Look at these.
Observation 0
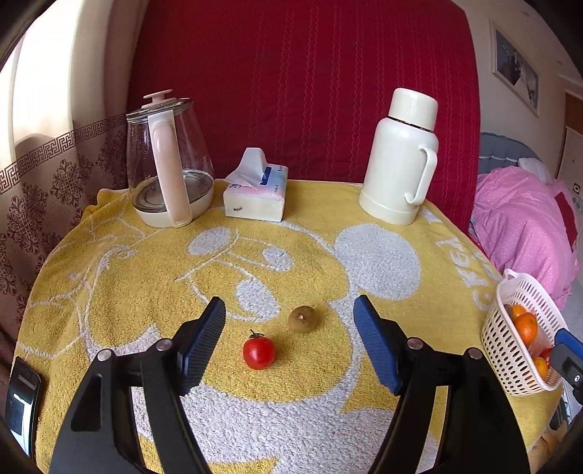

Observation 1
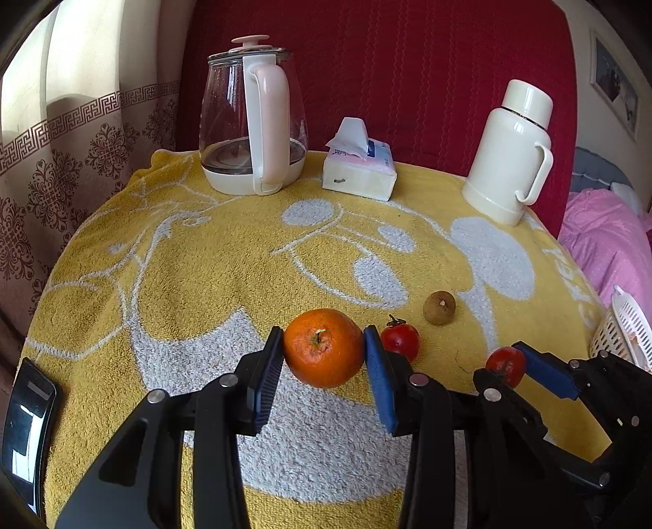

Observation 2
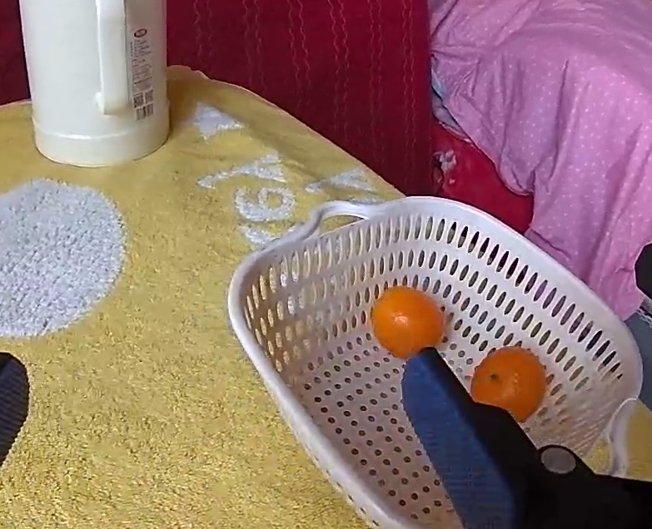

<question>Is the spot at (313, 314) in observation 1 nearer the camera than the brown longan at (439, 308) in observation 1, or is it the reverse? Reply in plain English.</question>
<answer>Between the spot at (313, 314) in observation 1 and the brown longan at (439, 308) in observation 1, the lens is nearest to the spot at (313, 314) in observation 1.</answer>
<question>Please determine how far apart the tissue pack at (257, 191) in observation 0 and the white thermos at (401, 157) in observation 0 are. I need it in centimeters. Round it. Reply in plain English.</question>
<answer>The estimated distance from the white thermos at (401, 157) in observation 0 to the tissue pack at (257, 191) in observation 0 is 24 cm.</answer>
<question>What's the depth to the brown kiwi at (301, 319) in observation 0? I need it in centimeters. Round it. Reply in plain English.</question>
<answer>The brown kiwi at (301, 319) in observation 0 appears at a camera distance of 19 cm.</answer>
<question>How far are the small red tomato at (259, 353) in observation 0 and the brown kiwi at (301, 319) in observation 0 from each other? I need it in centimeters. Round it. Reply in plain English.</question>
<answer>The distance of the small red tomato at (259, 353) in observation 0 from the brown kiwi at (301, 319) in observation 0 is about 5 cm.</answer>
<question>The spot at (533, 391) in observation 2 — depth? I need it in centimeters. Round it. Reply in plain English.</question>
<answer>The scene depth at the spot at (533, 391) in observation 2 is 23 cm.</answer>
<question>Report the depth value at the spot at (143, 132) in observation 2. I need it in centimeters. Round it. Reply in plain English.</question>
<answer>The spot at (143, 132) in observation 2 is at a depth of 39 cm.</answer>
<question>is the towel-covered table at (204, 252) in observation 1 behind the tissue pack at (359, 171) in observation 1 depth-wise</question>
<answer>nope</answer>
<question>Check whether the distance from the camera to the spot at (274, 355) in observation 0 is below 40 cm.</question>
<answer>yep</answer>
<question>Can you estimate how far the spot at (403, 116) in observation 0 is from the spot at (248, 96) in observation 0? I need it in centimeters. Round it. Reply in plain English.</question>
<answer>The direct distance between the spot at (248, 96) in observation 0 and the spot at (403, 116) in observation 0 works out to 63 cm.</answer>
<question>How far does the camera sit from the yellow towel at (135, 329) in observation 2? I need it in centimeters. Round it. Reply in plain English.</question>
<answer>The distance from the camera to the yellow towel at (135, 329) in observation 2 is 27 cm.</answer>
